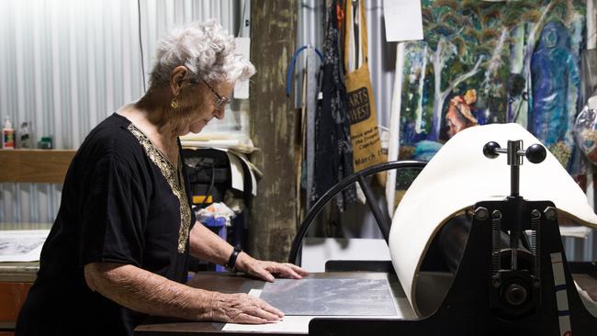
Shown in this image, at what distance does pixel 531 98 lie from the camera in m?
2.98

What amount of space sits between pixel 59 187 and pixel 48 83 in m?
0.55

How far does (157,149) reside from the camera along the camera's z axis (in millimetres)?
1486

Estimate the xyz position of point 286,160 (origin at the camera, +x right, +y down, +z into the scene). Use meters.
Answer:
(-0.06, -0.04, 3.00)

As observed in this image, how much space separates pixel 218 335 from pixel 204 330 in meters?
0.04

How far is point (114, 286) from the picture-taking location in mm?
1283

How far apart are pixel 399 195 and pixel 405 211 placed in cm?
158

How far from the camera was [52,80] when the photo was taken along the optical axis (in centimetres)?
320

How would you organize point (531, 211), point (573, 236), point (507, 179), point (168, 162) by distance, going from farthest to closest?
point (573, 236) > point (168, 162) > point (507, 179) > point (531, 211)

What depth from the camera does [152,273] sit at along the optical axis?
138 cm

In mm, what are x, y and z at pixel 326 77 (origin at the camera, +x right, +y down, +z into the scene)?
(137, -441, 2990)

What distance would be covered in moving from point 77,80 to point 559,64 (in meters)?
2.43

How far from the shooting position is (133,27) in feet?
10.4

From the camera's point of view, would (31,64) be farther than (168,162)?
Yes

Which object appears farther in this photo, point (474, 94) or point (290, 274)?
point (474, 94)

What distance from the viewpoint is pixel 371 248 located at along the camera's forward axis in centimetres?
314

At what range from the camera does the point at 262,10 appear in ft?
9.73

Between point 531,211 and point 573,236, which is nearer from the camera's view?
point 531,211

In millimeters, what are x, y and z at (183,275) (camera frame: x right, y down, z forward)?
(-300, 281, 1595)

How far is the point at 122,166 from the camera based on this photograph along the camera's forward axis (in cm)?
132

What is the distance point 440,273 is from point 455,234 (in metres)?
0.28

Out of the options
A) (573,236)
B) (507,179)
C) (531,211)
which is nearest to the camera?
(531,211)

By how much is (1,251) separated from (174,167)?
1134mm
